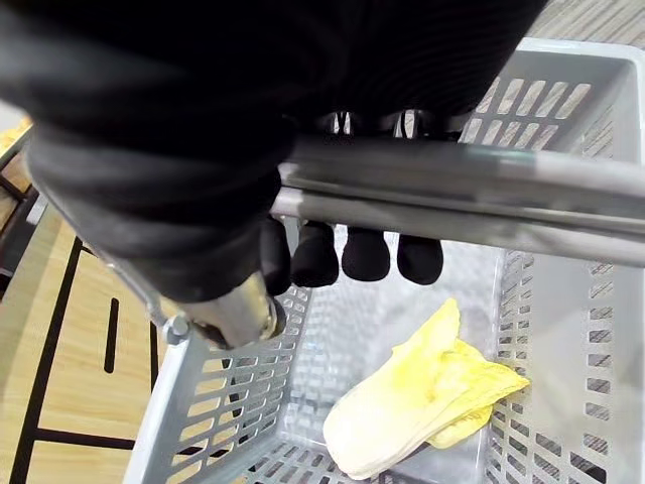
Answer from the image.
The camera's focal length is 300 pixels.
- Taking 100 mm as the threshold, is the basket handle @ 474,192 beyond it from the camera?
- No.
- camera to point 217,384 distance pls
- It's about 253 mm away.
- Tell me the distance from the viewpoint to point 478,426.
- It's roughly 268 mm from the lens.
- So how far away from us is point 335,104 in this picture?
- It's roughly 81 mm from the lens.
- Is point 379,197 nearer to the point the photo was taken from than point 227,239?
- No.
